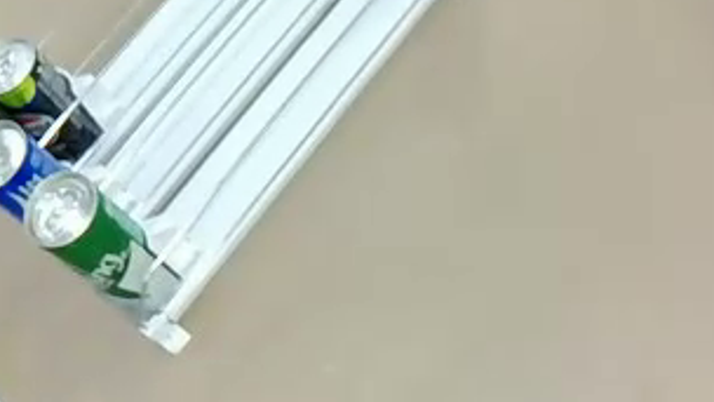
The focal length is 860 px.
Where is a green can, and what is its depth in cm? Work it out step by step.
Position in the image: (71, 222)
Opposite edges: (72, 267), (122, 211)
Apparent size = √((122 − 72)² + (267 − 211)²) = 75 px
Actual size ≈ 4.7 cm
Distance from the camera = focal length × actual size ÷ apparent size = 860 × 4.7 ÷ 75 = 53.9 cm
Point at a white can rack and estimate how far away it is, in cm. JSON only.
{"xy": [221, 92], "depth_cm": 68.7}
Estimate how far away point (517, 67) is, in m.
0.625
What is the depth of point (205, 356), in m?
0.595
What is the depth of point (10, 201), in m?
0.552
